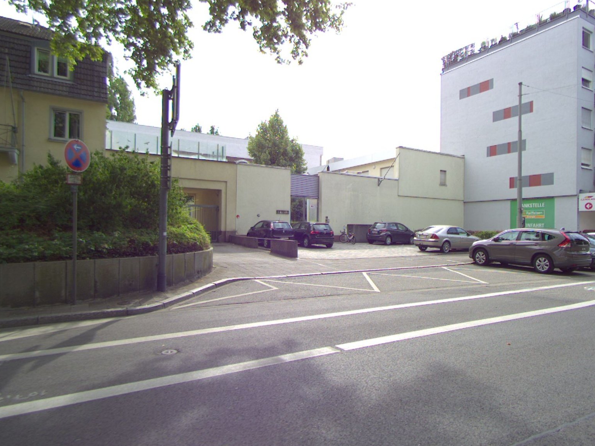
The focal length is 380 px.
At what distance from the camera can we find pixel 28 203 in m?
8.14

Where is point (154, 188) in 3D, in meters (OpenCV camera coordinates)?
(-3.78, -0.87, 10.15)

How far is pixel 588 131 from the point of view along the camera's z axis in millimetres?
28294

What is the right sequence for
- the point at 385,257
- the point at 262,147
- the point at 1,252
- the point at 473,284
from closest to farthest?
1. the point at 1,252
2. the point at 473,284
3. the point at 385,257
4. the point at 262,147

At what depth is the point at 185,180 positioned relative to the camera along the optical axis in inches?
910

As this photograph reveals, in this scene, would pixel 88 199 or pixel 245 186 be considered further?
pixel 245 186

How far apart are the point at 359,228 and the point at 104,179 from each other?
19821mm

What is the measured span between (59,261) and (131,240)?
1.63 metres

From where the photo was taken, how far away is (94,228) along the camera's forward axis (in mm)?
8302

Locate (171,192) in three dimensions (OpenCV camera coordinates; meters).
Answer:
(-3.42, -0.80, 10.38)

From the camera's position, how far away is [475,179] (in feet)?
111

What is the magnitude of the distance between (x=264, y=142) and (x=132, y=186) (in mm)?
28683

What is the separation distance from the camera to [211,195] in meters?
25.9

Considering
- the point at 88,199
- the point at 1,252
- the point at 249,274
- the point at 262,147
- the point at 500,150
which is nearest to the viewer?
the point at 1,252

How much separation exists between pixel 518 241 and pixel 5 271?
630 inches

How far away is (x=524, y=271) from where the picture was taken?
43.9ft

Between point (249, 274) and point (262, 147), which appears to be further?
point (262, 147)

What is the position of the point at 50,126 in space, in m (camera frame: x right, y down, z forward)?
(-12.46, -4.69, 19.47)

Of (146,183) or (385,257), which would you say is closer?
(146,183)

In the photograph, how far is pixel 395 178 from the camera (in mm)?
31133

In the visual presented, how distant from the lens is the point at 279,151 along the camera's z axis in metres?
37.9

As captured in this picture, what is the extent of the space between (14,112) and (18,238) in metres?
14.8

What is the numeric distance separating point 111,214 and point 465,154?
33.1 meters
